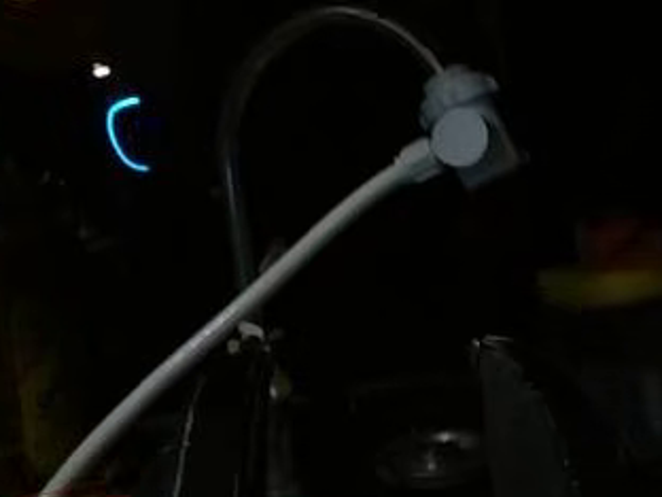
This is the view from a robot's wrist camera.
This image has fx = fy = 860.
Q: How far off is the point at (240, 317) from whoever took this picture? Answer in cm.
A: 45.1 cm.
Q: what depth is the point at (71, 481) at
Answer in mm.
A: 416 mm.
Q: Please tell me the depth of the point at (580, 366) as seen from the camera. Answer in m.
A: 0.545 m.
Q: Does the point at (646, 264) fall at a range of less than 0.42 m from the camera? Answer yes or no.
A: No.
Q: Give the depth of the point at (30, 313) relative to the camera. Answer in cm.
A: 54.0 cm.
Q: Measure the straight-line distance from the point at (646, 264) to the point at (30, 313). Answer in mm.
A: 387 mm.
